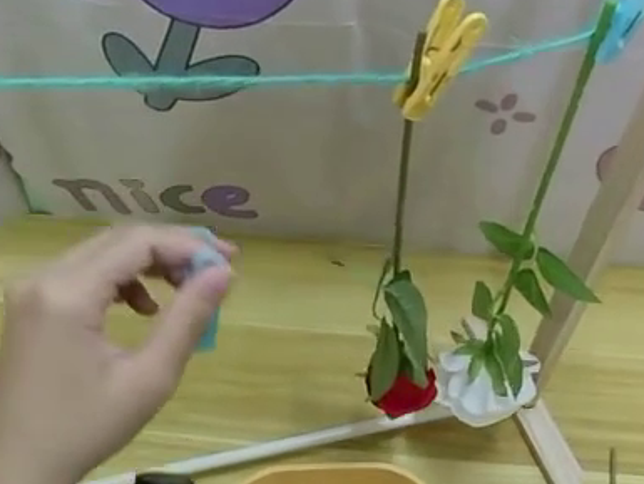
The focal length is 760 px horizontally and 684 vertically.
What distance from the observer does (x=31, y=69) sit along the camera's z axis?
0.652 meters

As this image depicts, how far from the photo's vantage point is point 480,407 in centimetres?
55.1

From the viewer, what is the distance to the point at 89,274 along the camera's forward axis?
0.891 ft

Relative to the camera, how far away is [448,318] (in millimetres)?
866

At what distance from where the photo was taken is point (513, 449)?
0.642 m

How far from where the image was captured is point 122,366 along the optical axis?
276 mm

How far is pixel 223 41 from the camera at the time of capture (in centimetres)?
61.2
